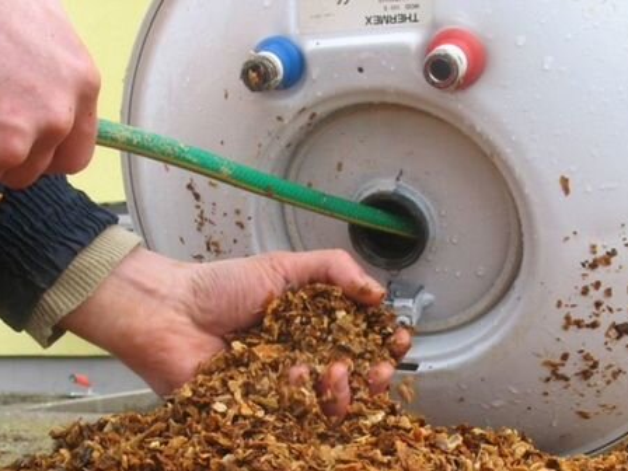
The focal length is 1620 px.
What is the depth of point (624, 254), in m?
0.991
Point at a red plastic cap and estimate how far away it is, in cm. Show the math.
Location: (467, 51)
Edges: (432, 82), (477, 37)
Size in pixels = √((477 − 432)² + (82 − 37)²) = 64 px
Actual size ≈ 3.8 cm
Distance = focal length × actual size ÷ size in pixels = 1620 × 3.8 ÷ 64 = 96.2 cm
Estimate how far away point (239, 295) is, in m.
1.045
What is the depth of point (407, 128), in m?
1.034
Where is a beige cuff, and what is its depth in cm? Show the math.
Location: (80, 282)
Edges: (31, 335), (126, 230)
Size in pixels = √((126 − 31)² + (335 − 230)²) = 142 px
Actual size ≈ 9.4 cm
Distance = focal length × actual size ÷ size in pixels = 1620 × 9.4 ÷ 142 = 107.2 cm
